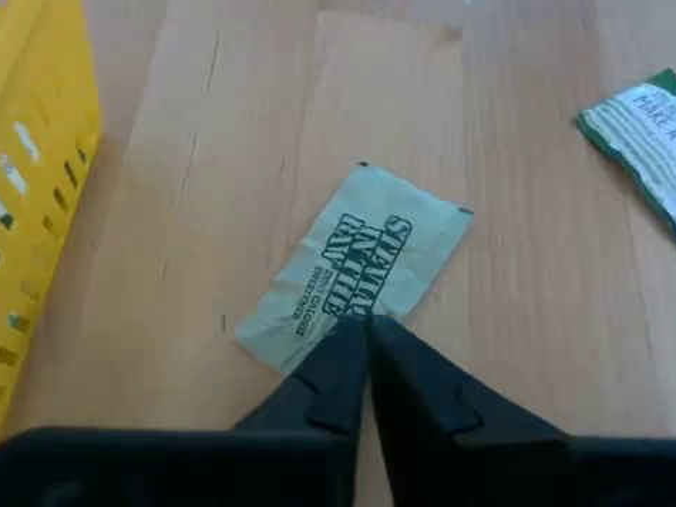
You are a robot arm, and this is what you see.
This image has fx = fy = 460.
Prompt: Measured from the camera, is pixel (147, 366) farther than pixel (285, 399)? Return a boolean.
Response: true

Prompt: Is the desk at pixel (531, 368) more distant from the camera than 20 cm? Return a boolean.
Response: false

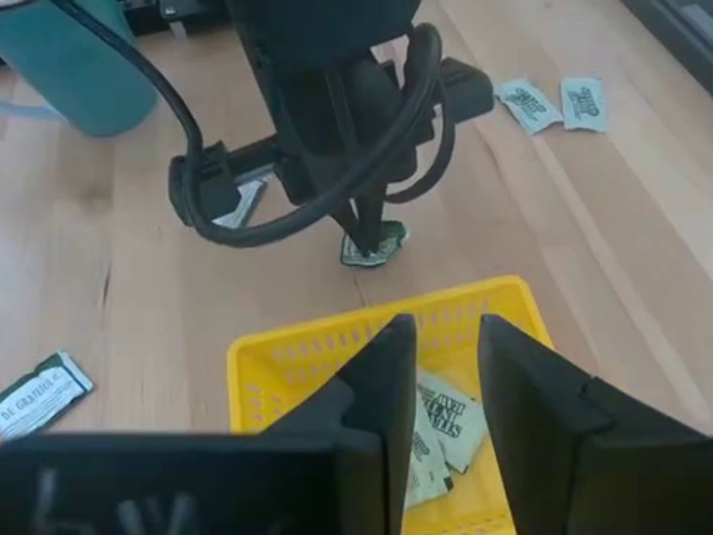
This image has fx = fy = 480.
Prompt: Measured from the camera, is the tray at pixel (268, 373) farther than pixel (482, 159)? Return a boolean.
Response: false

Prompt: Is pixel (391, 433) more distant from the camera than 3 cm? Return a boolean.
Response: true

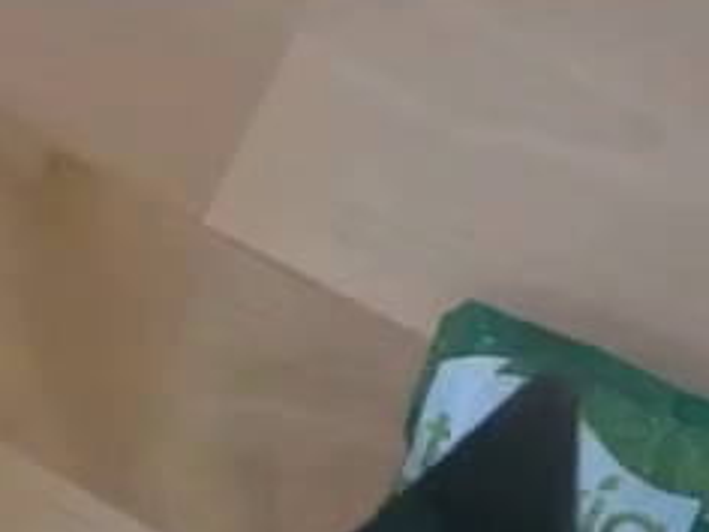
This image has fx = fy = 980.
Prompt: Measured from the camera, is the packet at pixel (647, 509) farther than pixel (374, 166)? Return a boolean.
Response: false

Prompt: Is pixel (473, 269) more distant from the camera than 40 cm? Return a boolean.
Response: false

